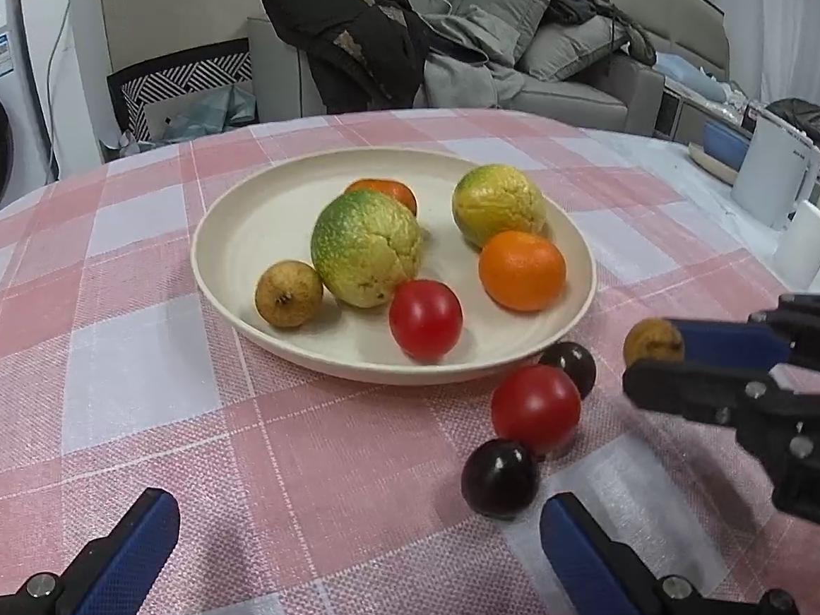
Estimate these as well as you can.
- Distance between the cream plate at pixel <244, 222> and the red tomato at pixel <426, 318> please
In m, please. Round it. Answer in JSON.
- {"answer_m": 0.13}
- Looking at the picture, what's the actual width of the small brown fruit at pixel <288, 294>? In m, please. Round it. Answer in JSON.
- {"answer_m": 0.03}
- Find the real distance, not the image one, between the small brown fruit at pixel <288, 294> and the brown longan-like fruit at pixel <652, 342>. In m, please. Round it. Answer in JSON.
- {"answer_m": 0.13}
